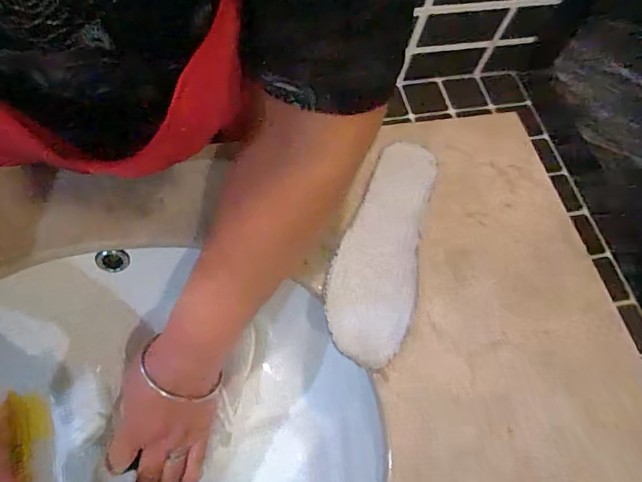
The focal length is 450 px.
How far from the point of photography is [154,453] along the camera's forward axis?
386 mm

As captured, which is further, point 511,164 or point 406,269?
point 511,164

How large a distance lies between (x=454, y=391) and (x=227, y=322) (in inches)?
7.57

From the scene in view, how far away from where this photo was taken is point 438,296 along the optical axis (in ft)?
1.34

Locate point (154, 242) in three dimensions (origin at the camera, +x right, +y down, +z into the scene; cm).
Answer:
(-15.6, 0.1, 40.8)

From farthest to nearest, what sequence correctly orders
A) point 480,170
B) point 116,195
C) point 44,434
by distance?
point 480,170, point 116,195, point 44,434

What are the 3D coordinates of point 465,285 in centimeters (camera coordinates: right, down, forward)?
(12.8, 4.0, 41.3)

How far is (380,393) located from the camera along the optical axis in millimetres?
371

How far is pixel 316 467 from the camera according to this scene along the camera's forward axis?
431mm

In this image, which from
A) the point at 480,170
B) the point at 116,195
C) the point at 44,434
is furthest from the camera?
the point at 480,170

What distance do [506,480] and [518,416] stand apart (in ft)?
0.16

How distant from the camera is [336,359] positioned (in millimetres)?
430

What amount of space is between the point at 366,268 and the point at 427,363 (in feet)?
0.31

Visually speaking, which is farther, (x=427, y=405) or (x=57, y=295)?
(x=57, y=295)

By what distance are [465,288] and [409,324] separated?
2.48 inches

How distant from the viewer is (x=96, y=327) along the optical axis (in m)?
0.47

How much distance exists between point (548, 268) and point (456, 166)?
0.13 m

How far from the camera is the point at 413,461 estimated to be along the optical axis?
0.35 m

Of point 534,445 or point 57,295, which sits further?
point 57,295

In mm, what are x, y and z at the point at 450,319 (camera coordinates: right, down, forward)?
(112, 68, 400)

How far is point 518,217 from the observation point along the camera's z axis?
451mm

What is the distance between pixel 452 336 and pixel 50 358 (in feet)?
1.31

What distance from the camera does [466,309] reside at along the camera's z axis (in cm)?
40.6
